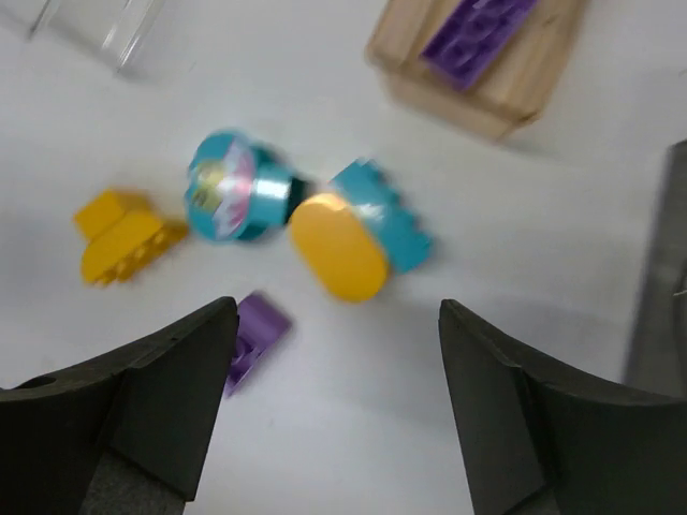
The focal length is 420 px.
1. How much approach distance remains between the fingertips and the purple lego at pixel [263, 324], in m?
approx. 0.047 m
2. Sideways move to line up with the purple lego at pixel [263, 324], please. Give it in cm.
4.7 cm to the left
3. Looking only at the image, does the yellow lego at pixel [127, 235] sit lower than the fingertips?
no
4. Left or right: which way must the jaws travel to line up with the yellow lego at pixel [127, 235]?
left
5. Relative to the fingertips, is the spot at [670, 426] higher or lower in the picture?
lower
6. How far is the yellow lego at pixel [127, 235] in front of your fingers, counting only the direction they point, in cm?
approx. 8.4 cm
